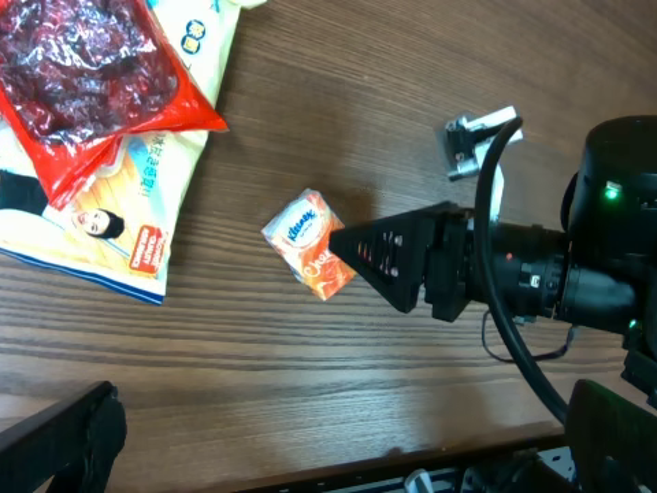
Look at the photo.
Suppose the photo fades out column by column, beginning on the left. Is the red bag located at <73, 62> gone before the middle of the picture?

yes

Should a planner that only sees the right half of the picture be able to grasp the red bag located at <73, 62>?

no

